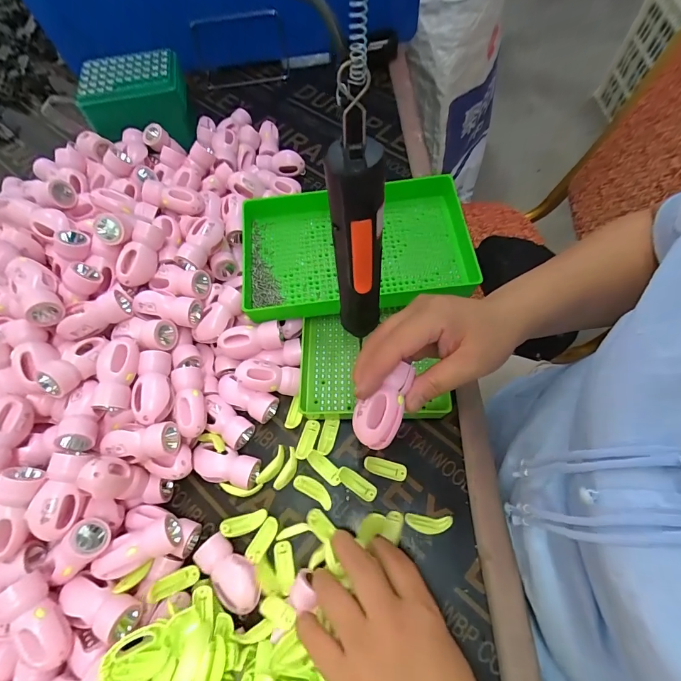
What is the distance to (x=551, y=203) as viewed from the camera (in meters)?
0.863

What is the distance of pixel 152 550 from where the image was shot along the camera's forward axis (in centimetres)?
30.4

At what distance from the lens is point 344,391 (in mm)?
396

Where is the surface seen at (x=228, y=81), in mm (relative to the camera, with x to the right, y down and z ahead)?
(-198, -460, 659)

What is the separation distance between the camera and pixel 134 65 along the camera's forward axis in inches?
19.83

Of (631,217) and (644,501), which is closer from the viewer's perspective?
(644,501)

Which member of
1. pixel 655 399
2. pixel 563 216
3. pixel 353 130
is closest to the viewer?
pixel 353 130

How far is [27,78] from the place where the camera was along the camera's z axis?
68.4 centimetres

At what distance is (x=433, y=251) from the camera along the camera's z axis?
1.391ft

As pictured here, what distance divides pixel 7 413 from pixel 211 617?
0.244 metres

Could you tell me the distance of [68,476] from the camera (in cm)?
30.2

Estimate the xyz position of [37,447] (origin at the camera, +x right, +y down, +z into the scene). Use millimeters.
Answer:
(-268, 95, 328)

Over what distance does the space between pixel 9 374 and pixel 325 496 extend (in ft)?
1.016

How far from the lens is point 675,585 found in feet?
0.566

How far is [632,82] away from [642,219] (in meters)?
1.683

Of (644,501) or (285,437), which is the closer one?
(644,501)

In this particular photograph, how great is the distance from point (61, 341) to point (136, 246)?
0.380 feet

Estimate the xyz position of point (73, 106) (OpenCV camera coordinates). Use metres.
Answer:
(-0.359, -0.314, 0.497)

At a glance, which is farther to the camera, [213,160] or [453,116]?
[453,116]

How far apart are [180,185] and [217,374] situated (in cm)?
23.8

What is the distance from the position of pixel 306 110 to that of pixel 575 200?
22.77 inches

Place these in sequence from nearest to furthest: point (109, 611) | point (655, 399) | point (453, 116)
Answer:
point (655, 399) < point (109, 611) < point (453, 116)

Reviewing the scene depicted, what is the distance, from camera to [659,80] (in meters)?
0.614
